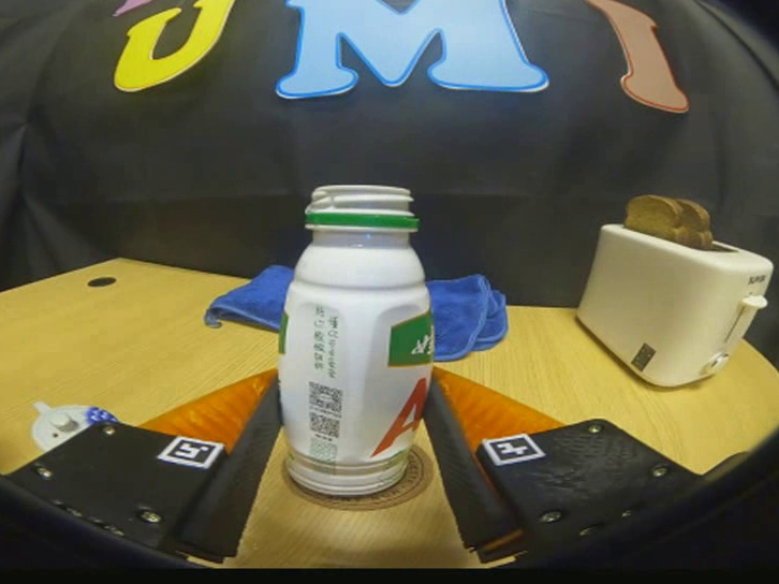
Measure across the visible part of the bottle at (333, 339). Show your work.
Actual span ~ 5.2 cm
Edge pixels: (279, 337), (432, 344)
Span in pixels = sqrt((432 - 279)**2 + (344 - 337)**2) = 153 px
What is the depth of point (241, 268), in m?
0.56
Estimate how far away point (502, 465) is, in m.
0.07
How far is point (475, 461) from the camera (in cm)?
7.6
